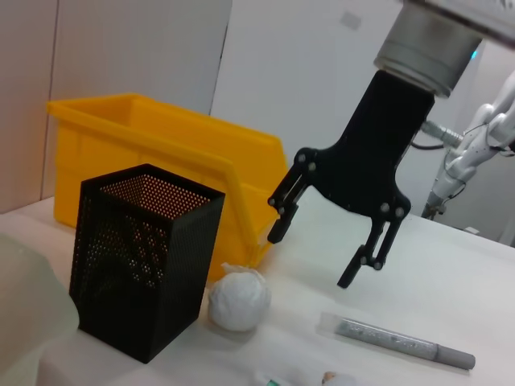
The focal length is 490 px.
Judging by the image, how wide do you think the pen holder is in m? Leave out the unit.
0.10

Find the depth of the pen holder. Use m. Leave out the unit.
0.31

